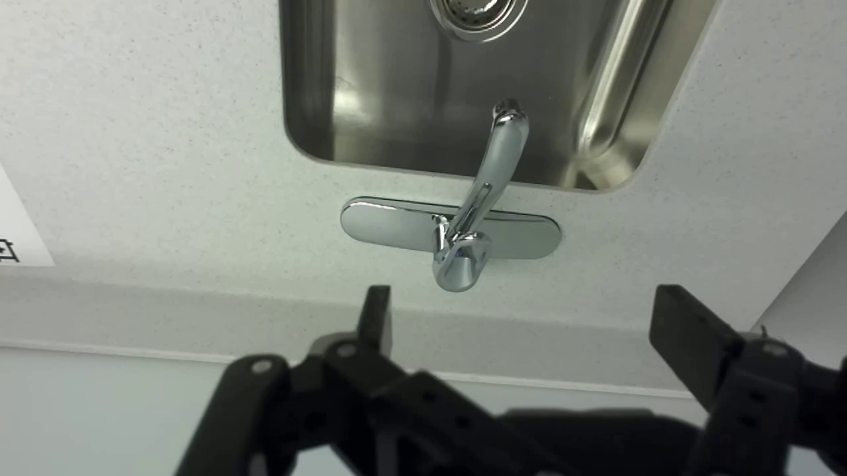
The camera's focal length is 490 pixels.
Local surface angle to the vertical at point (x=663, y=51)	5 degrees
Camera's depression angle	53 degrees
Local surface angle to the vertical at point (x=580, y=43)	83 degrees
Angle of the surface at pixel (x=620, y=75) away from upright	44 degrees
